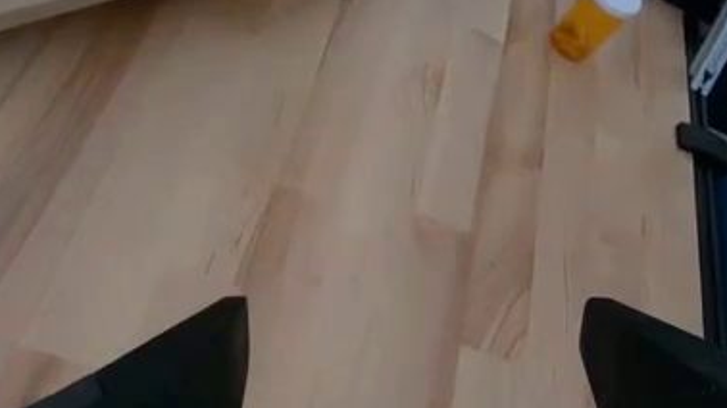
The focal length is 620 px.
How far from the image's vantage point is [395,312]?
0.38 metres

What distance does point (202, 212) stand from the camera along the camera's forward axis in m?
0.36

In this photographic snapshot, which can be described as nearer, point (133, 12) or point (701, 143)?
point (133, 12)

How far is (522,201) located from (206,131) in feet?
0.74

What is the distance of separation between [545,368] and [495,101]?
0.21 metres

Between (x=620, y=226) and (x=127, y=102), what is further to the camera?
(x=620, y=226)

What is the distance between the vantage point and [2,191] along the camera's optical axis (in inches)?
13.00

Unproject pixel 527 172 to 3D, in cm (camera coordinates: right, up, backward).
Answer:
(12.4, 2.4, -46.9)

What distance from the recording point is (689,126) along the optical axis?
55.4 centimetres

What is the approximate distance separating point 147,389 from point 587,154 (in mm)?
480

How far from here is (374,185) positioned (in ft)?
1.36

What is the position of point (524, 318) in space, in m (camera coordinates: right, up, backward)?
(0.106, -0.076, -0.410)

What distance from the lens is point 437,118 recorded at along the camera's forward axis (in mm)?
461

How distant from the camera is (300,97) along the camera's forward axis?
426mm

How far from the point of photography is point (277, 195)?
0.39m

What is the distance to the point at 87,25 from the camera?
1.288 ft

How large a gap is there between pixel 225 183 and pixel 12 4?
0.15 m

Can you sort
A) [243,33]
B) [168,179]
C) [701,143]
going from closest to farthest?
1. [168,179]
2. [243,33]
3. [701,143]

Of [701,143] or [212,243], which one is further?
[701,143]

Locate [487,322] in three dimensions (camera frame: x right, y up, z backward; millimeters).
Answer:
(80, -76, -398)

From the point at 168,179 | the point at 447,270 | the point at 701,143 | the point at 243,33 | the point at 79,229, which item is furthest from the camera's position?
the point at 701,143

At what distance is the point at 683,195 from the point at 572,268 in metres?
0.15
